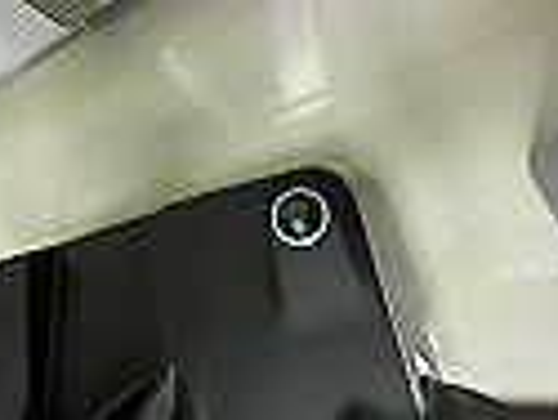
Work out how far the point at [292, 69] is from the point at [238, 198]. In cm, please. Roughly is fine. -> Approximately 40 centimetres
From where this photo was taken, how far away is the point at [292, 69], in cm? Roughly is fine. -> Approximately 72 centimetres
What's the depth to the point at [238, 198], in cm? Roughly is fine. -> Approximately 40 centimetres
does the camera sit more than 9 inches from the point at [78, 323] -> Yes
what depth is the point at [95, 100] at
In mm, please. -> Approximately 830 millimetres
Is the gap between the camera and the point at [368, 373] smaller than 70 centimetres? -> Yes
